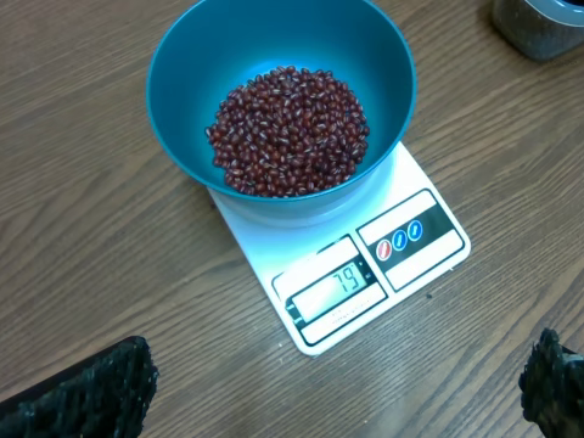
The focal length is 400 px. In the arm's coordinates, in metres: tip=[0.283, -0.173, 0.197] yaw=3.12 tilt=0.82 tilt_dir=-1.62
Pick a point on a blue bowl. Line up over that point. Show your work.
Blue bowl: pixel (232, 38)
Where the gripper would land: (336, 367)
Offset right in the image ≈ -0.083 m
Offset up in the image ≈ 0.227 m
Image right, in the arm's axes = (cos(yaw), sin(yaw)) = (cos(3.12), sin(3.12)) = (-1.000, 0.022)
Image up, in the arm's axes = (-sin(yaw), cos(yaw)) = (-0.022, -1.000)
Move = offset right × image right + offset up × image up = -0.083 × (-1.000, 0.022) + 0.227 × (-0.022, -1.000) = (0.078, -0.229) m
New position = tip + move = (0.283, -0.173) + (0.078, -0.229) = (0.361, -0.402) m
Distance to move = √(0.078² + (-0.229)²) = 0.242 m
Lined up to begin with (within 0.02 m)? 0.242 ≥ 0.02, so no
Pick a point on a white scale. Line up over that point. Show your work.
White scale: pixel (341, 260)
Where the gripper would land: (336, 367)
Offset right in the image ≈ 0.001 m
Offset up in the image ≈ 0.074 m
Image right, in the arm's axes = (cos(yaw), sin(yaw)) = (cos(3.12), sin(3.12)) = (-1.000, 0.022)
Image up, in the arm's axes = (-sin(yaw), cos(yaw)) = (-0.022, -1.000)
Move = offset right × image right + offset up × image up = 0.001 × (-1.000, 0.022) + 0.074 × (-0.022, -1.000) = (-0.003, -0.074) m
New position = tip + move = (0.283, -0.173) + (-0.003, -0.074) = (0.280, -0.247) m
Distance to move = √((-0.003)² + (-0.074)²) = 0.074 m
Lined up to begin with (within 0.02 m)? 0.074 ≥ 0.02, so no
